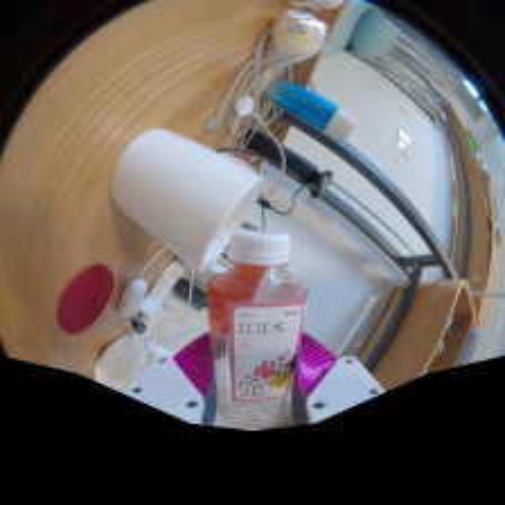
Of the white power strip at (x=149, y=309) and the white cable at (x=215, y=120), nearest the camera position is the white cable.
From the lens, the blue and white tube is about eighteen centimetres away.
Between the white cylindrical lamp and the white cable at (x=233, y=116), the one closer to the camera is the white cylindrical lamp.
